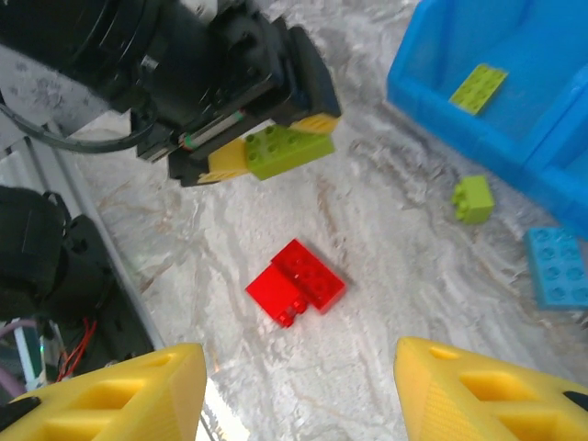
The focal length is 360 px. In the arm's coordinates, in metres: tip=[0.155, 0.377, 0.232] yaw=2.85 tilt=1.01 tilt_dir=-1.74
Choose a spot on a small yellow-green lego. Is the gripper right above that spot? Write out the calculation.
Small yellow-green lego: pixel (473, 197)
Where the gripper would land: (356, 410)
Gap right in the picture ≈ 0.116 m
Gap up in the picture ≈ 0.152 m
Picture right, in the arm's axes = (cos(yaw), sin(yaw)) = (cos(2.85), sin(2.85)) = (-0.958, 0.287)
Picture up, in the arm's axes = (-sin(yaw), cos(yaw)) = (-0.287, -0.958)
Move = gap right × picture right + gap up × picture up = 0.116 × (-0.958, 0.287) + 0.152 × (-0.287, -0.958) = (-0.155, -0.112) m
Goal = tip + move = (0.155, 0.377) + (-0.155, -0.112) = (0.000, 0.265) m
Length of the move = √((-0.155)² + (-0.112)²) = 0.191 m
Lined up (within 0.02 m)? 0.191 ≥ 0.02, so no
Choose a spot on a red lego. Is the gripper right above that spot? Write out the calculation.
Red lego: pixel (296, 283)
Where the gripper would land: (356, 410)
Gap right in the picture ≈ -0.039 m
Gap up in the picture ≈ 0.096 m
Picture right, in the arm's axes = (cos(yaw), sin(yaw)) = (cos(2.85), sin(2.85)) = (-0.958, 0.287)
Picture up, in the arm's axes = (-sin(yaw), cos(yaw)) = (-0.287, -0.958)
Move = gap right × picture right + gap up × picture up = -0.039 × (-0.958, 0.287) + 0.096 × (-0.287, -0.958) = (0.010, -0.103) m
Goal = tip + move = (0.155, 0.377) + (0.010, -0.103) = (0.165, 0.274) m
Length of the move = √(0.010² + (-0.103)²) = 0.103 m
Lined up (within 0.02 m)? 0.103 ≥ 0.02, so no
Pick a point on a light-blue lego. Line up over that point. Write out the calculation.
Light-blue lego: pixel (556, 266)
Where the gripper would land: (356, 410)
Gap right in the picture ≈ 0.163 m
Gap up in the picture ≈ 0.090 m
Picture right, in the arm's axes = (cos(yaw), sin(yaw)) = (cos(2.85), sin(2.85)) = (-0.958, 0.287)
Picture up, in the arm's axes = (-sin(yaw), cos(yaw)) = (-0.287, -0.958)
Move = gap right × picture right + gap up × picture up = 0.163 × (-0.958, 0.287) + 0.090 × (-0.287, -0.958) = (-0.182, -0.039) m
Goal = tip + move = (0.155, 0.377) + (-0.182, -0.039) = (-0.027, 0.338) m
Length of the move = √((-0.182)² + (-0.039)²) = 0.186 m
Already lined up (within 0.02 m)? 0.186 ≥ 0.02, so no
